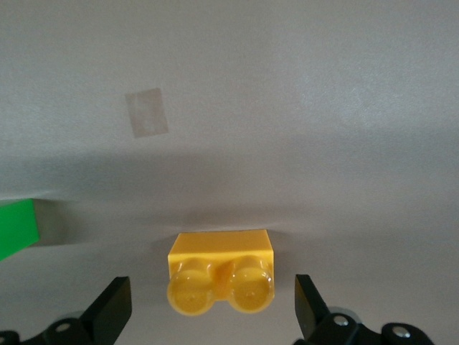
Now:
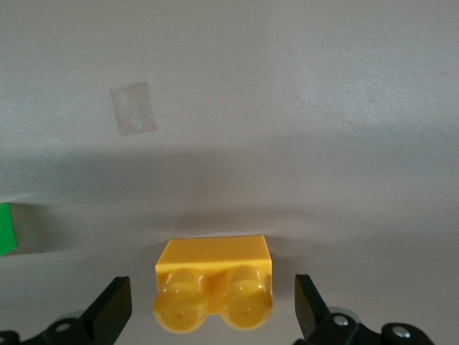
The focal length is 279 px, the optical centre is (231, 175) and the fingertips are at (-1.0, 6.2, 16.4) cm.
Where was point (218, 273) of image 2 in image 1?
[225, 262]
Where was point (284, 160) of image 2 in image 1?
[285, 160]
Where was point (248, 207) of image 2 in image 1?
[252, 203]
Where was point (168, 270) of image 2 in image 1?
[180, 259]
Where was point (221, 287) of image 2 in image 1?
[228, 274]
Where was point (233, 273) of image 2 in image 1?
[238, 262]
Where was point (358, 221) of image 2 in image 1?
[354, 217]
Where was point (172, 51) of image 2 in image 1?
[182, 60]
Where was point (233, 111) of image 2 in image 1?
[238, 115]
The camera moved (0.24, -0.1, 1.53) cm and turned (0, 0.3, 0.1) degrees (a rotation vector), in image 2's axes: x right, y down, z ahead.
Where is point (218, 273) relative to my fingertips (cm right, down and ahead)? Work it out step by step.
In image 1: (225, 262)
Lens distortion: small
Without the rotation = (225, 262) rotated by (0, -0.3, -0.1) degrees = (224, 262)
Shift in y = 262 − 273 = -11 px
Pixels from centre = 262 − 175 = 87 px
Depth = (focal length × move down − pixels from centre × move ahead) / shift = (279 × (-0.1) − 87 × 1.53) / (-11) = (-27.9 − 133.11) / (-11) = -161.01 / (-11) = 14.6 cm
Right of the camera = (x − centre x) × depth / focal length = (218 − 231) × 14.6 / 279 = -0.7 cm
Down from the camera = (y − centre y) × depth / focal length = (273 − 175) × 14.6 / 279 = 5.1 cm
From the fingertips = (right, down, depth) − fingertips = (-0.7, 5.1, 14.6) − (-1.0, 6.2, 16.4) = (0.3, -1.1, -1.8) cm
Between the fingers? maybe
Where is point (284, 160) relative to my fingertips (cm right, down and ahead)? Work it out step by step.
In image 1: (285, 160)
Lens distortion: small
Without the rotation = (285, 160) rotated by (0, -0.3, -0.1) degrees = (283, 160)
Shift in x = 283 − 284 = -1 px, too small to triangulate
Depth by eye ≈ 17.6 cm
Right of the camera = (x − centre x) × depth / focal length = (284 − 231) × 17.6 / 279 = 3.3 cm
Down from the camera = (y − centre y) × depth / focal length = (160 − 175) × 17.6 / 279 = -0.9 cm
From the fingertips = (right, down, depth) − fingertips = (3.3, -0.9, 17.6) − (-1.0, 6.2, 16.4) = (4.3, -7.1, 1.2) cm
Between the fingers? no
